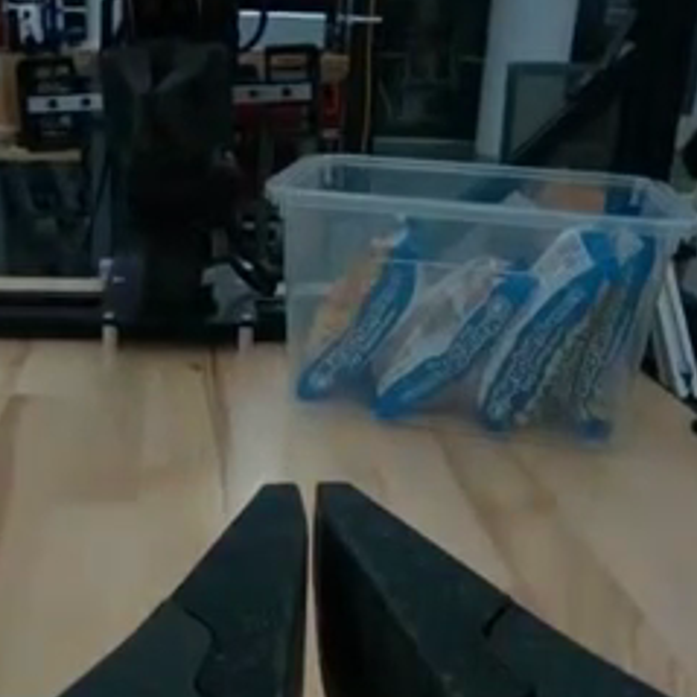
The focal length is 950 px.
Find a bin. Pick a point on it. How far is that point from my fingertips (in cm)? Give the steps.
Where the fingertips would meet: at (324, 535), depth ≈ 11.0 cm
Bin: at (473, 272), depth ≈ 58.9 cm
Forward = object depth - fingertip depth = 58.9 - 11.0 = 47.9 cm
Right of the fingertips ≈ 13.8 cm
Down from the fingertips ≈ -8.0 cm
Straight-line distance = sqrt(forward^2 + right^2 + down^2) = sqrt(47.9^2 + 13.8^2 + (-8.0)^2) = 50.5 cm
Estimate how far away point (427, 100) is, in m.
4.954
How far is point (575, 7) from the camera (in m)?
4.936
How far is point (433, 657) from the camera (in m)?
0.067
